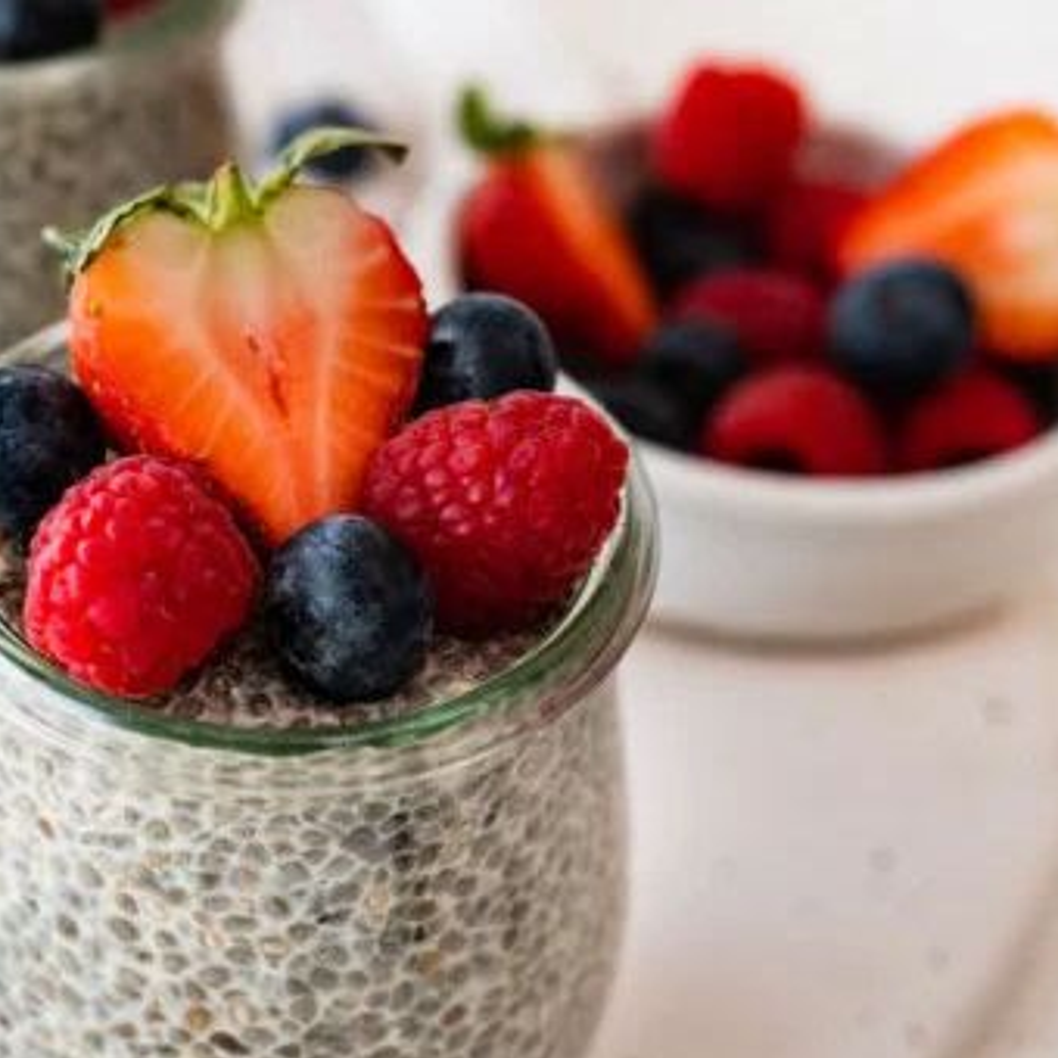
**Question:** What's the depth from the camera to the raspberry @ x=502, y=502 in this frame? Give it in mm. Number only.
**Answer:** 317

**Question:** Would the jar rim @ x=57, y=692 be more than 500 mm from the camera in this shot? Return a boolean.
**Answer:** false

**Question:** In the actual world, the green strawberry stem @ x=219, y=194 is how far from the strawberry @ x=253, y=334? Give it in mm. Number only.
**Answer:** 13

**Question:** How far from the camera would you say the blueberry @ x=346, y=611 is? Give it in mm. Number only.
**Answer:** 308

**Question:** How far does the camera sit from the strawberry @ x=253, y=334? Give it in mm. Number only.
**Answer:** 325

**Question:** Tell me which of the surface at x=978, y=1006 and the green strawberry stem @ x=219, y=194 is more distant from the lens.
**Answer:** surface at x=978, y=1006

